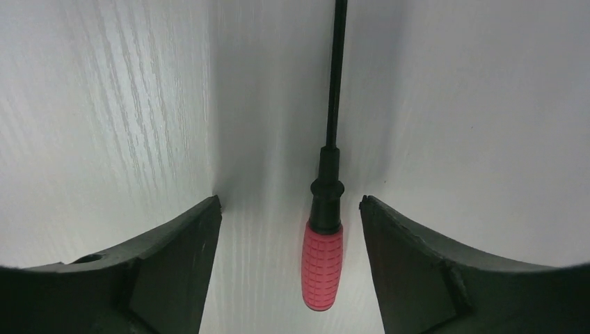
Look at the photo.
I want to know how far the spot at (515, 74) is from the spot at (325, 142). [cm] I get 9.2 cm.
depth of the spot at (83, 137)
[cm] Close to 12.9 cm.
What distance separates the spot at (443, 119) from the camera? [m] I'd estimate 0.144 m.
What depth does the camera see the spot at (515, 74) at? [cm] The spot at (515, 74) sits about 13.6 cm away.
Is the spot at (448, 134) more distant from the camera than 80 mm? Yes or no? Yes
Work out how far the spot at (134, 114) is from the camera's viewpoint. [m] I'd estimate 0.127 m.
